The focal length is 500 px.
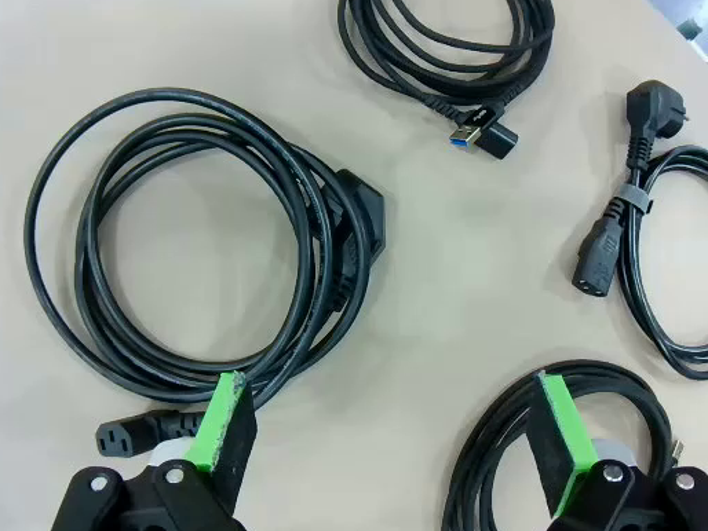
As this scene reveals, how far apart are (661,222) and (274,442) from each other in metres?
0.274

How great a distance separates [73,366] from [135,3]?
213 millimetres

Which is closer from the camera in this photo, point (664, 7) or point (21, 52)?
point (21, 52)

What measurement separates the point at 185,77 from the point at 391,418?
216mm

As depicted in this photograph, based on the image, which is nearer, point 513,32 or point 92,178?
point 92,178

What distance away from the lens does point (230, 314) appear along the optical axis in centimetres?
24.6

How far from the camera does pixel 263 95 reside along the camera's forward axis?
258 millimetres

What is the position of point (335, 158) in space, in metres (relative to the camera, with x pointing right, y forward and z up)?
(-0.010, 0.260, 0.056)

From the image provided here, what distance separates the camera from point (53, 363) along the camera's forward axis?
230mm

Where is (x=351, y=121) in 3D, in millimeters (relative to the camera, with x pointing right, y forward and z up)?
(-2, 263, 78)

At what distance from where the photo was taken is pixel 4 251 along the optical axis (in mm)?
231

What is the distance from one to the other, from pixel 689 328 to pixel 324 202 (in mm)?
254

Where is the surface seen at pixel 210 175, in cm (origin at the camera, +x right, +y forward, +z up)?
(-7.6, 25.1, 4.7)

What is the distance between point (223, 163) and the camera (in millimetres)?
252

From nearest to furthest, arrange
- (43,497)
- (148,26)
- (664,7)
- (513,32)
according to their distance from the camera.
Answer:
(43,497) < (148,26) < (513,32) < (664,7)

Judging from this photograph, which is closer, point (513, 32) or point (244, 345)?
point (244, 345)

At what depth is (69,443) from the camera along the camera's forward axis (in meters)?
0.227

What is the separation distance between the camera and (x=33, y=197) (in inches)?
8.53

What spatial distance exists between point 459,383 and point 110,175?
21.2 cm

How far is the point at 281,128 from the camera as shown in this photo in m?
0.258

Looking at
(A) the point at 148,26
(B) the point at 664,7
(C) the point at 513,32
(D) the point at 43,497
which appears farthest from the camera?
(B) the point at 664,7

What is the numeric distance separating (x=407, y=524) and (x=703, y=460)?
0.222 meters

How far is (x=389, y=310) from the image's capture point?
0.256 m
